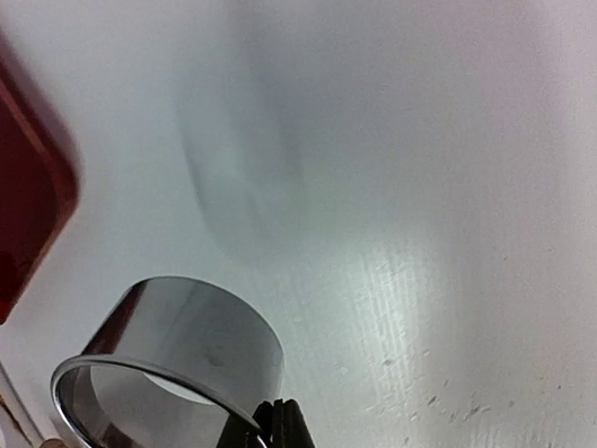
- Order the spot at (375, 78) and the spot at (301, 322) by distance to the camera: which is closest?
[A] the spot at (375, 78)
[B] the spot at (301, 322)
- A
- I want to know how far the spot at (166, 88) is from the spot at (375, 78).
[A] 16.5 cm
[B] 3.3 cm
[C] 9.6 cm
[D] 5.6 cm
- C
- does the spot at (208, 273) sit further than 30 cm away from the lens
[A] No
[B] Yes
- A
- what is distance between the spot at (208, 273) and the spot at (393, 17)
[A] 8.1 cm
[B] 14.8 cm
- B
- If I'm looking through this camera, how far away is the spot at (166, 88)?
[A] 11.3 cm
[B] 17.0 cm
- B
